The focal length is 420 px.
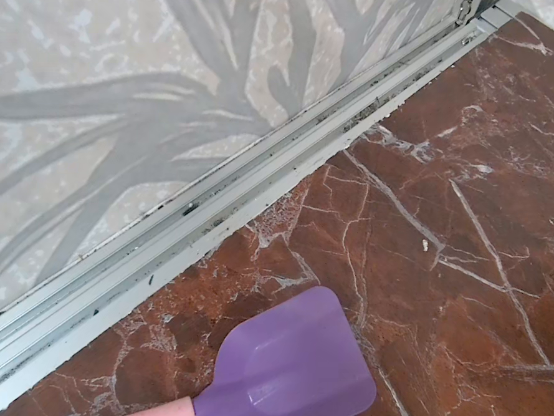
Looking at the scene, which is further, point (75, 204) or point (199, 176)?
point (199, 176)

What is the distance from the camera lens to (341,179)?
1.076 ft

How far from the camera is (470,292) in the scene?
0.284 metres

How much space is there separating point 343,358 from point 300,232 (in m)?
0.096

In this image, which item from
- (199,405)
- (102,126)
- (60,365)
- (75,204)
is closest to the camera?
(199,405)

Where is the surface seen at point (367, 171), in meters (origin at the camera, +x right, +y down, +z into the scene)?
(0.073, -0.026, 0.334)

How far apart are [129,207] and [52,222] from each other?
0.193 ft

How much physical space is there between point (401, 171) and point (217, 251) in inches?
6.18

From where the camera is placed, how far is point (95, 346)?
0.259 meters

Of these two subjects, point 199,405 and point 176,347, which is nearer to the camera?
point 199,405

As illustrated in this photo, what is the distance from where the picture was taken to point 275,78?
1.213 feet

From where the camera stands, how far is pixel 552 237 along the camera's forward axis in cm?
30.8

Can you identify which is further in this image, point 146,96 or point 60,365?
point 146,96

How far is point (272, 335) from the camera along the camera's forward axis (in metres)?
0.246

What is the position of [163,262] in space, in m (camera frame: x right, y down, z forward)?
(-0.078, 0.037, 0.295)

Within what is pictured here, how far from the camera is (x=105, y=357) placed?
0.839 feet

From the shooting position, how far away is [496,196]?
32.5 cm

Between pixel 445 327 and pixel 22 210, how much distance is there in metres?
0.286

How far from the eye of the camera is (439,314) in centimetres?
27.6

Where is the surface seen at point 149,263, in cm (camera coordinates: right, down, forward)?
(-8.9, 3.7, 29.8)

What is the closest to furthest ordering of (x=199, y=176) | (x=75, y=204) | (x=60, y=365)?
1. (x=60, y=365)
2. (x=75, y=204)
3. (x=199, y=176)

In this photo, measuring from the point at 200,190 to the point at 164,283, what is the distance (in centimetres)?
10.8

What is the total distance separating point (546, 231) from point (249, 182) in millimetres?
232
